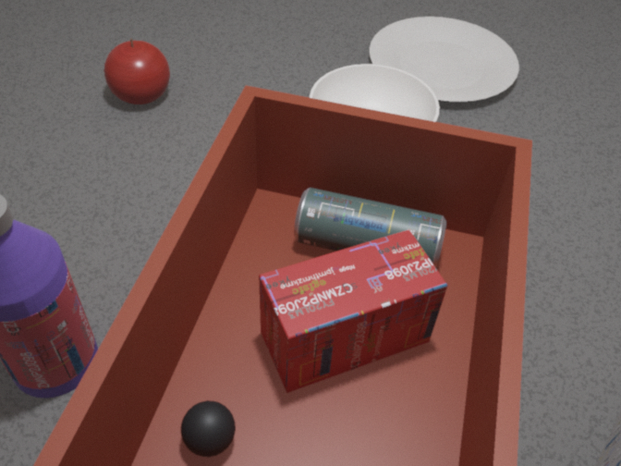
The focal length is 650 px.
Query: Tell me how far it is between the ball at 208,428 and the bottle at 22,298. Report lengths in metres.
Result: 0.154
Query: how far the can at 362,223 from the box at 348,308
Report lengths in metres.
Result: 0.122
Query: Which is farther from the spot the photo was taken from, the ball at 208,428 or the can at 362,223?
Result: can
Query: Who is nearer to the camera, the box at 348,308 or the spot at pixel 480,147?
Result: box at 348,308
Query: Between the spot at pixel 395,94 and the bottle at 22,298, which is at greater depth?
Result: spot at pixel 395,94
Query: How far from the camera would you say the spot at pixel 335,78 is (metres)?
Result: 0.746
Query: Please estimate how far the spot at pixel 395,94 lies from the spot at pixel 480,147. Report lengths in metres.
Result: 0.220
